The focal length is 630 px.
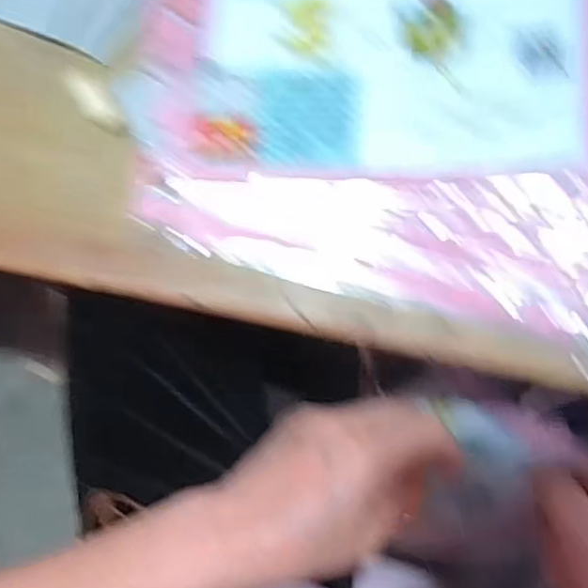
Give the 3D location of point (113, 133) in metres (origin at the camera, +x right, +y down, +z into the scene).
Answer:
(-0.097, -0.085, 0.343)

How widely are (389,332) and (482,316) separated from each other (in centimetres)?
4.7

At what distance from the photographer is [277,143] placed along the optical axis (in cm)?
33.7

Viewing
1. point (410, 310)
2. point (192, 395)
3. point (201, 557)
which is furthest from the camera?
point (192, 395)

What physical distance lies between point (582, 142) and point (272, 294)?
6.76 inches

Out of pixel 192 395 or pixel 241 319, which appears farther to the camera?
pixel 192 395

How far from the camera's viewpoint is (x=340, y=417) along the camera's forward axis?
1.010 ft

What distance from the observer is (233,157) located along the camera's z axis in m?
0.34

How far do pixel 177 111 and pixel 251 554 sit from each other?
0.23 meters

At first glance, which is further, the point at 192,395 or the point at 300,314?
the point at 192,395

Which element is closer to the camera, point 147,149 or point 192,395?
point 147,149

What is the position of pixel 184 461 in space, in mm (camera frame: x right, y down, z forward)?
(-79, 122, 446)

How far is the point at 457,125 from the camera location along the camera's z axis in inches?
12.95

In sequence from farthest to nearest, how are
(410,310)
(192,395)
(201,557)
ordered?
(192,395) > (410,310) > (201,557)

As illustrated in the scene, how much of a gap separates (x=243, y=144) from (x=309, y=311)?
0.10 meters

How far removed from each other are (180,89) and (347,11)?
0.324 ft

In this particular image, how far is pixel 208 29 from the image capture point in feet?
1.16

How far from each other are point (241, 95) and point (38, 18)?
12.3 centimetres

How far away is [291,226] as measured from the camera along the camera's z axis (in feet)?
1.09

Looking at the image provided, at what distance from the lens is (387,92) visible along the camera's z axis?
0.34 meters

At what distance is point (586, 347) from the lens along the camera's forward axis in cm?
30.3

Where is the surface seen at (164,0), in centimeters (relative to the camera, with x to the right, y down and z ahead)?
(-7.1, -16.1, 35.7)

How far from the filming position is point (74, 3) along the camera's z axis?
0.36m
